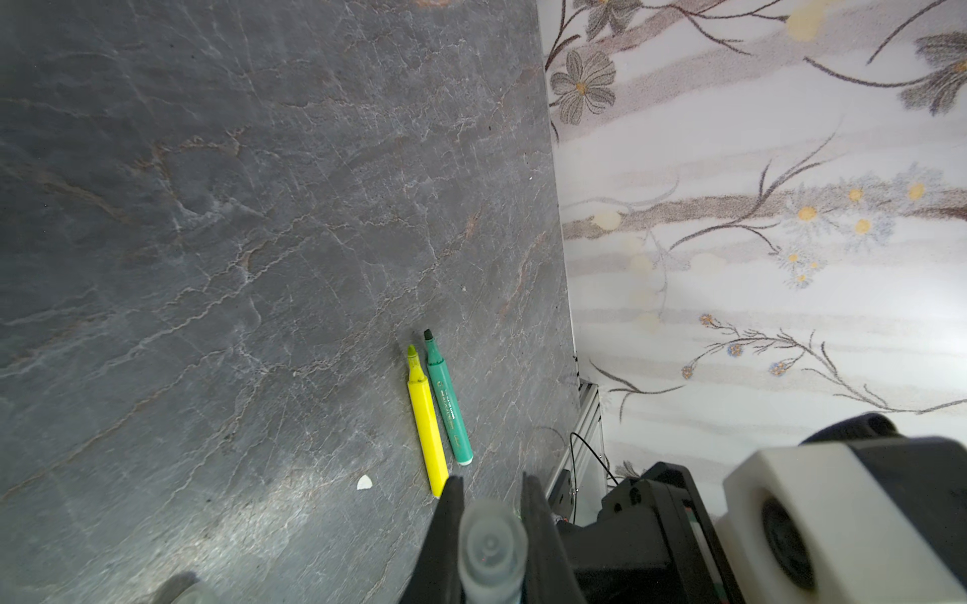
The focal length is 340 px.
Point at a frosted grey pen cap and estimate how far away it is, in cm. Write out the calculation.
Location: (491, 544)
Endpoints: (458, 551), (527, 551)
Size in the image = 527 - 458 = 69 px
Real size ~ 1.4 cm
Distance from the camera = focal length * real size / size in the image = 340 * 1.4 / 69 = 6.9 cm
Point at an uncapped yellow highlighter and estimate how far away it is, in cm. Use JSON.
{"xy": [426, 423], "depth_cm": 25.3}
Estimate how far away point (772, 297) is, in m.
0.511
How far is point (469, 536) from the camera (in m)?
0.070
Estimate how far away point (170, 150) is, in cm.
14.0
